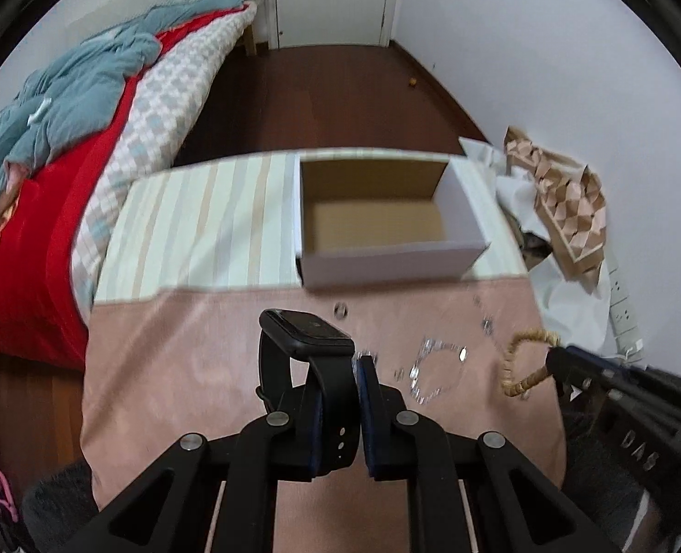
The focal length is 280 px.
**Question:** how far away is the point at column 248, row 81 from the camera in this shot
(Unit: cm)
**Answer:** 131.0 centimeters

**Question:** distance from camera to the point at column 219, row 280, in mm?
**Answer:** 287 millimeters

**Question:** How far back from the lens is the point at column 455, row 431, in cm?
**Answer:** 23.3 centimeters

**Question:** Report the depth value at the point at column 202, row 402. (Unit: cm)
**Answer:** 23.1 centimeters

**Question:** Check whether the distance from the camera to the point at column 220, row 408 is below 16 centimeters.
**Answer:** No

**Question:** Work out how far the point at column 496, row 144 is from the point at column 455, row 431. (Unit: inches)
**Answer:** 46.9 inches

